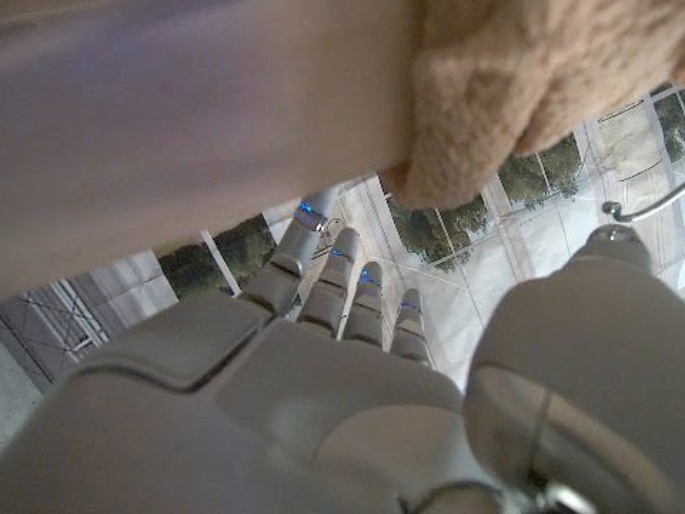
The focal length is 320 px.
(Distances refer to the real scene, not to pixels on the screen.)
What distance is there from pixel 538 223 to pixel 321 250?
37.1 centimetres

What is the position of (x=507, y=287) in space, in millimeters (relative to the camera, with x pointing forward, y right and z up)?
(510, 285, -49)

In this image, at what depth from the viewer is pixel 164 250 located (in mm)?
515

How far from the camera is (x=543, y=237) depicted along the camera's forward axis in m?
0.507

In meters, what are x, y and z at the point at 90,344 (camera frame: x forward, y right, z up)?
(0.503, -0.353, -0.118)

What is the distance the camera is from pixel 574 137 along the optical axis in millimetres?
501

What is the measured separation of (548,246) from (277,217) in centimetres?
46.0

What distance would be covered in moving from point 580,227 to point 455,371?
1.058 feet

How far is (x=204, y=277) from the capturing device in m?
0.525

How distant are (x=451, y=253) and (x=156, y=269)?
46.1cm

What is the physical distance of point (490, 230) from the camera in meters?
0.511

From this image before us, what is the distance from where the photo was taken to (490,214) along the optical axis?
51.2cm

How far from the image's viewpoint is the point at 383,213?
1.729ft

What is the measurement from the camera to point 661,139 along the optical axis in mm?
505

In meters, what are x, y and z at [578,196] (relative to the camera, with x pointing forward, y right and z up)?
(0.506, 0.413, 0.098)

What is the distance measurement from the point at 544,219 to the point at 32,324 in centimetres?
77.1

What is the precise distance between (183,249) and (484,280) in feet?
1.577

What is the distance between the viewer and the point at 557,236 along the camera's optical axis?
508 millimetres
